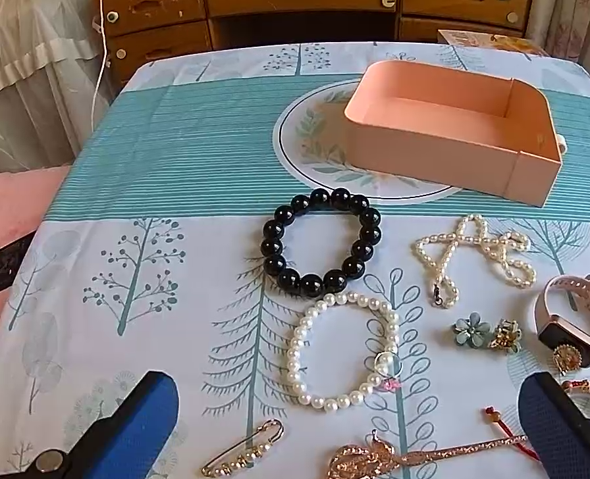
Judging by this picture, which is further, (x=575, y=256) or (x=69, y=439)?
(x=575, y=256)

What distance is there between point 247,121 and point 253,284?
0.199 metres

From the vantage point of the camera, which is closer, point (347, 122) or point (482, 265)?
point (482, 265)

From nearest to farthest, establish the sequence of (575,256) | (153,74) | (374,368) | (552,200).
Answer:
1. (374,368)
2. (575,256)
3. (552,200)
4. (153,74)

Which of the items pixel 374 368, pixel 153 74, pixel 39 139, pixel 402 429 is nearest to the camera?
pixel 402 429

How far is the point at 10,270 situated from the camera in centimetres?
49.5

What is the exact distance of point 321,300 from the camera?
0.831 feet

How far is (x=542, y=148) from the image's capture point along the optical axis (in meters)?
0.299

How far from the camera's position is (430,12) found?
0.856 metres

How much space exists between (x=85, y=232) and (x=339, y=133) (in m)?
0.249

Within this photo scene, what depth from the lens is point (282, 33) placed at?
1004 millimetres

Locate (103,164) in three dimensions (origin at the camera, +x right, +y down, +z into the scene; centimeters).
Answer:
(-20.4, -8.0, 38.9)

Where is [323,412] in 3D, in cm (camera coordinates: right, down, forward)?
(1.4, 9.6, 21.1)

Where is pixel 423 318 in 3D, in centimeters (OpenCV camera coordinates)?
(7.9, 4.9, 24.0)

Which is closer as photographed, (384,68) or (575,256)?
(575,256)

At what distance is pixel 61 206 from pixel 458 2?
954 millimetres

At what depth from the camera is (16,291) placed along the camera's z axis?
11.56 inches

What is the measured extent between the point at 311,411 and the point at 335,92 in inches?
13.15

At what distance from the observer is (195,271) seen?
28.5 centimetres

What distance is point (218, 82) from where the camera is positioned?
46.9 cm

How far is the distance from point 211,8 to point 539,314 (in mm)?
1050

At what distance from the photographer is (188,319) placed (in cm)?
26.0

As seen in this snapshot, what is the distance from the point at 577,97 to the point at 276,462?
0.520 metres
